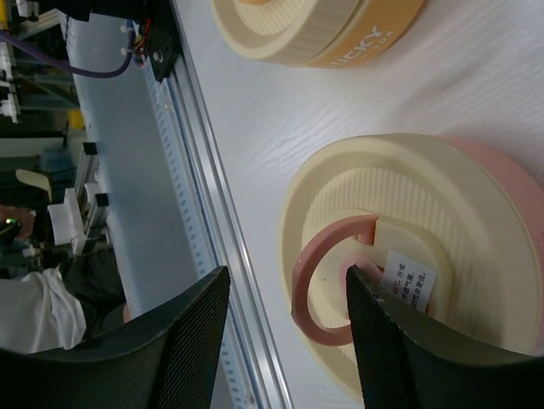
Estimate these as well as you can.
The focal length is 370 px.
Taking the arched pink handle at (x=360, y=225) as the starting point, is the round cream lid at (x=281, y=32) up or down in the frame?
[a] down
[b] up
Answer: b
Is the small printed label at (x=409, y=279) situated farther than 7 centimetres from the tips of the gripper's fingers, straight-line?
[a] No
[b] Yes
Answer: a
The round cream lid stays where it is. Does the small printed label need to be moved left or right to reach it?
[a] right
[b] left
Answer: b
